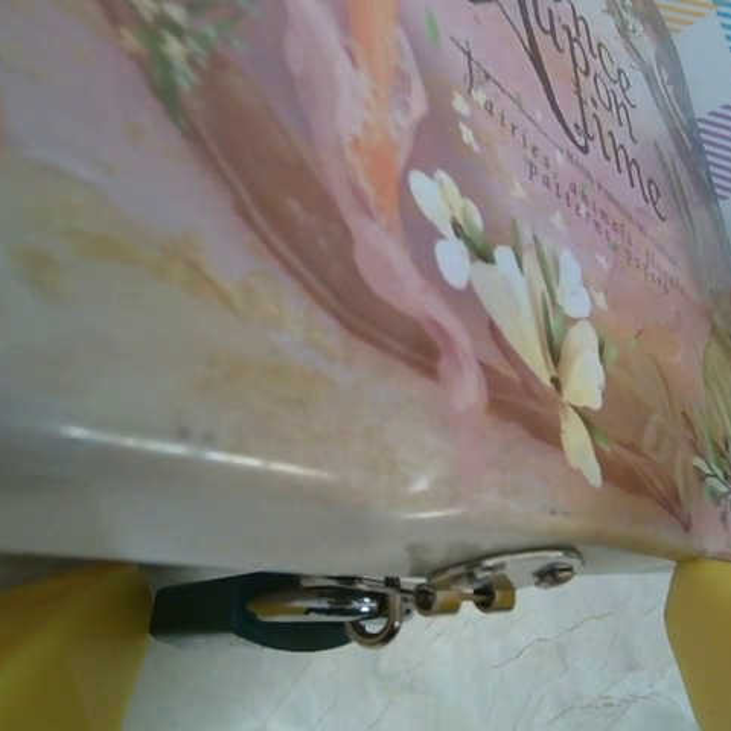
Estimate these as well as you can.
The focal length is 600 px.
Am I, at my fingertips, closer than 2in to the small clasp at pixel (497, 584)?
Yes
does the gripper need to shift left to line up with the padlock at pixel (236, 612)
Yes
